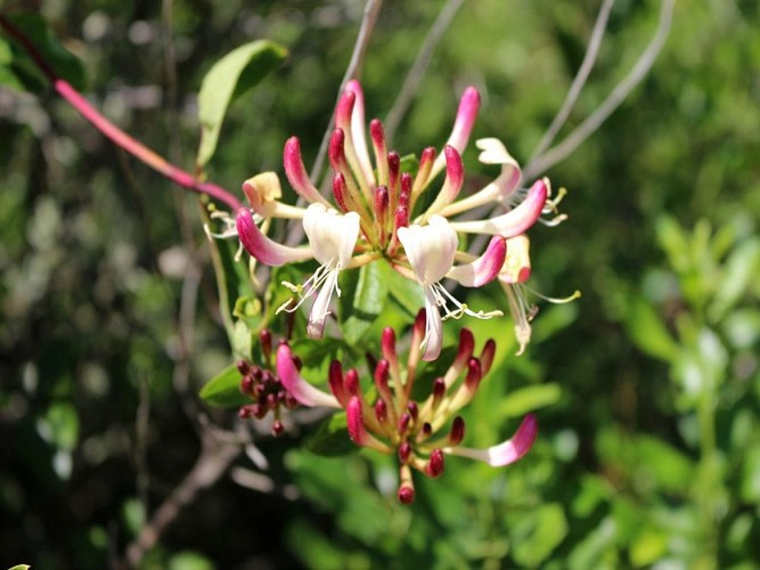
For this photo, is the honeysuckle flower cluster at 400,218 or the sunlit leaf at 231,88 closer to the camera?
the honeysuckle flower cluster
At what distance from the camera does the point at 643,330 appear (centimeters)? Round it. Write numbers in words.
forty-nine centimetres
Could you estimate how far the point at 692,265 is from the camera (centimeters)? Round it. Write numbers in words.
fifty centimetres
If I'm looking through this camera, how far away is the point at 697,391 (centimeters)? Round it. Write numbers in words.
forty-eight centimetres
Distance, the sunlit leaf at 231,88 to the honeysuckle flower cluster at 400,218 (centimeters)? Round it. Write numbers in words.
eight centimetres
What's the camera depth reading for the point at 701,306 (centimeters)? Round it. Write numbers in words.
fifty centimetres
